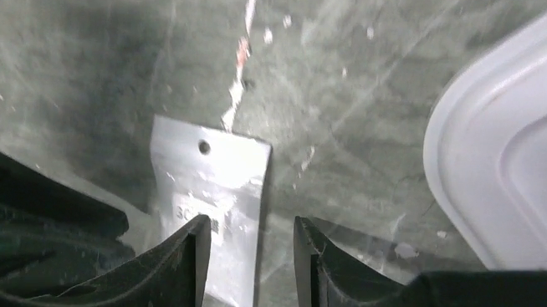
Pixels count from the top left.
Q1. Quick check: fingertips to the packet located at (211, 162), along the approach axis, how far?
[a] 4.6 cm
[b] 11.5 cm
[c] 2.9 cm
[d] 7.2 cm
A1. c

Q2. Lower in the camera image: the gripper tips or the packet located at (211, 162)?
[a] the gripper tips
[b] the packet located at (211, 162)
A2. a

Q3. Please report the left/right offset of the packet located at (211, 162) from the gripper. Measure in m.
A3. 0.019 m to the left

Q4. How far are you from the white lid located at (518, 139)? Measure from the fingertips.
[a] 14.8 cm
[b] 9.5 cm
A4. b

